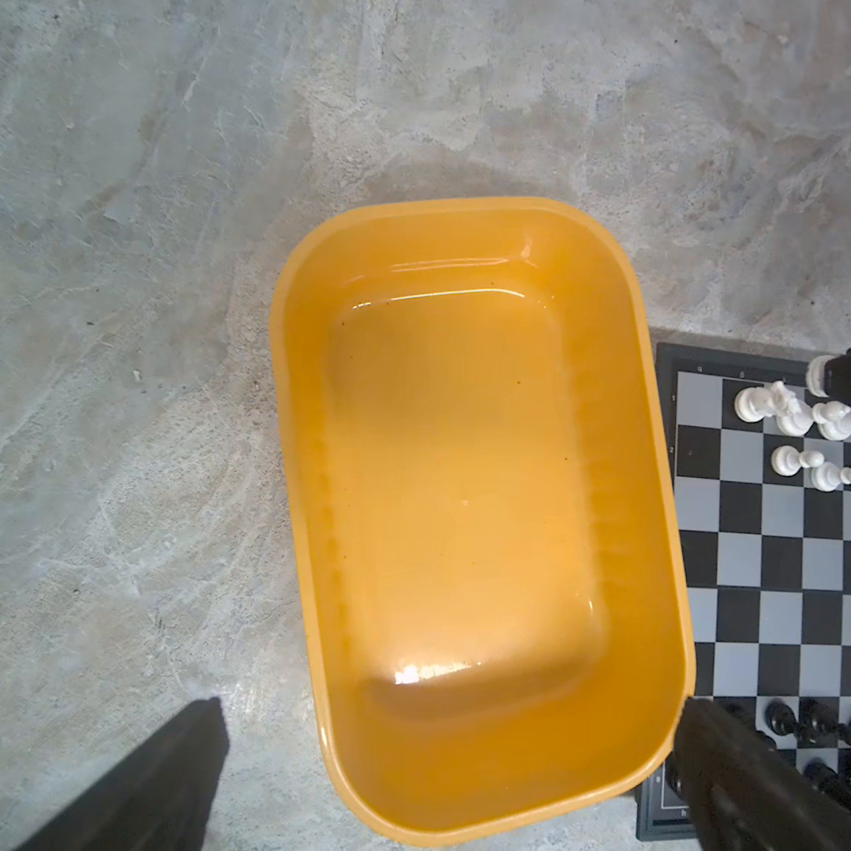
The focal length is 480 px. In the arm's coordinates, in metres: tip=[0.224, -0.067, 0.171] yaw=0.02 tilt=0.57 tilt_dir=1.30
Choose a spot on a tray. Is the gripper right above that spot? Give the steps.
Tray: at (291, 435)
Going straight down, the gripper lands at: (388, 576)
Gap right in the image ≈ -0.042 m
Gap up in the image ≈ 0.063 m
Image right, in the arm's axes = (cos(yaw), sin(yaw)) = (cos(0.02), sin(0.02)) = (1.000, 0.020)
Image up, in the arm's axes = (-sin(yaw), cos(yaw)) = (-0.020, 1.000)
Move = gap right * image right + gap up * image up = -0.042 * (1.000, 0.020) + 0.063 * (-0.020, 1.000) = (-0.043, 0.062) m
Goal = tip + move = (0.224, -0.067) + (-0.043, 0.062) = (0.181, -0.005) m
Distance to move = sqrt((-0.043)^2 + 0.062^2) = 0.075 m
Lined up (within 0.02 m)? 0.075 >= 0.02, so no
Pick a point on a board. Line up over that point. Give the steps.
Board: at (831, 585)
Going straight down, the gripper lands at: (388, 576)
Gap right in the image ≈ 0.257 m
Gap up in the image ≈ -0.011 m
Image right, in the arm's axes = (cos(yaw), sin(yaw)) = (cos(0.02), sin(0.02)) = (1.000, 0.020)
Image up, in the arm's axes = (-sin(yaw), cos(yaw)) = (-0.020, 1.000)
Move = gap right * image right + gap up * image up = 0.257 * (1.000, 0.020) + (-0.011) * (-0.020, 1.000) = (0.257, -0.006) m
Goal = tip + move = (0.224, -0.067) + (0.257, -0.006) = (0.481, -0.073) m
Distance to move = sqrt(0.257^2 + (-0.006)^2) = 0.257 m
Lined up to begin with (within 0.02 m)? 0.257 >= 0.02, so no
